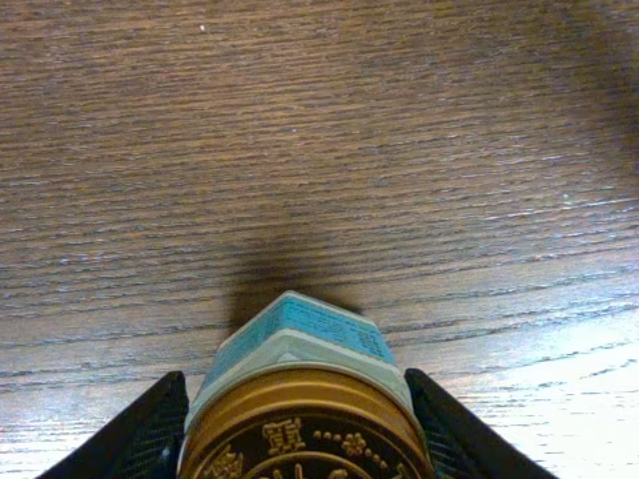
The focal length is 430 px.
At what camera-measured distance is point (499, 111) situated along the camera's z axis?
105 mm

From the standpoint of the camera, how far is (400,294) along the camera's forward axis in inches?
4.33

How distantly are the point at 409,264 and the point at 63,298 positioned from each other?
0.089 m

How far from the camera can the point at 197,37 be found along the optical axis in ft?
0.335

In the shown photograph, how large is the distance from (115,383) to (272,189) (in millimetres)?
66

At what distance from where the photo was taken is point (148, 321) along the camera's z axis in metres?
0.109

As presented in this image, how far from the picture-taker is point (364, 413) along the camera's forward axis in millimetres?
69

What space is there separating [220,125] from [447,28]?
59 millimetres

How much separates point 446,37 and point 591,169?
1.87 inches

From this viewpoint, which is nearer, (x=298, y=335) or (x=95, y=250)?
(x=298, y=335)

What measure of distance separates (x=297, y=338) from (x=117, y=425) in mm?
34

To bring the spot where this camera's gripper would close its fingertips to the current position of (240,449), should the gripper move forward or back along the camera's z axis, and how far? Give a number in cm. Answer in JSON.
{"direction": "back", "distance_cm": 3.0}

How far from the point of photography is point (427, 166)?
0.107 m

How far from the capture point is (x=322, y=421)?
67 millimetres

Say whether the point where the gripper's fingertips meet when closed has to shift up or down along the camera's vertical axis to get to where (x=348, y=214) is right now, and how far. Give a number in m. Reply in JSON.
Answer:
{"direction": "up", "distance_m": 0.040}

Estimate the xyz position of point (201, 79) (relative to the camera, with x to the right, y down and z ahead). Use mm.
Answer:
(-29, -39, 103)

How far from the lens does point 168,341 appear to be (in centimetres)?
11.0

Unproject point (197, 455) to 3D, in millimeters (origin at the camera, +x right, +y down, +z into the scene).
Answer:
(-19, 34, 66)

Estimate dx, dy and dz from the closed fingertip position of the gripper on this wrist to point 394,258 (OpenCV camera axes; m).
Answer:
(0.024, -0.029, 0.014)

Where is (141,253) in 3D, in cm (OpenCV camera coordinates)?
(-4.5, 0.4, 10.8)

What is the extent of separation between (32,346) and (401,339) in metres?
0.097

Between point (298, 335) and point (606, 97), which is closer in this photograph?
point (298, 335)

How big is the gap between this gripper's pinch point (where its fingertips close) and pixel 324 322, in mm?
17

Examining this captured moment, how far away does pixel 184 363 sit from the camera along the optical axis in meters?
0.111
